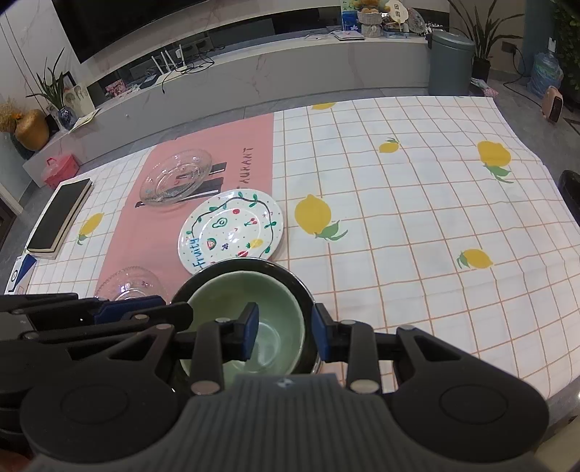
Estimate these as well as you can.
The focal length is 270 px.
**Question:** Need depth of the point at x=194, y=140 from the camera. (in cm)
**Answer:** 54.2 cm

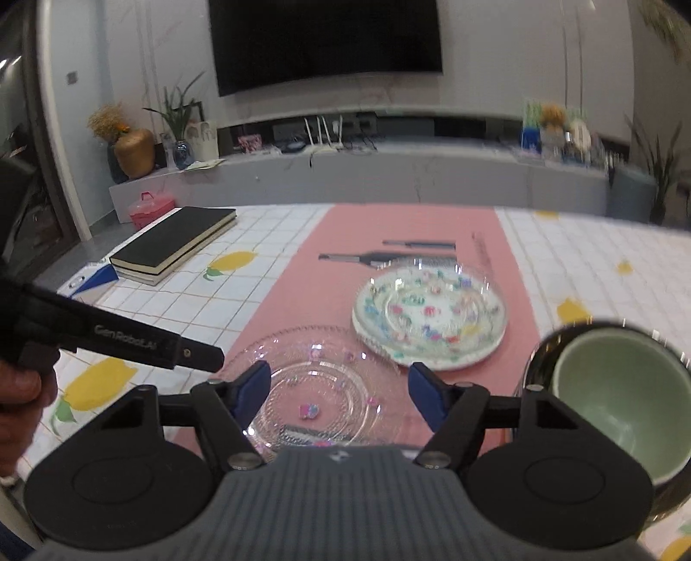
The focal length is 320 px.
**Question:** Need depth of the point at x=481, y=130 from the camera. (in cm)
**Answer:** 149.5 cm

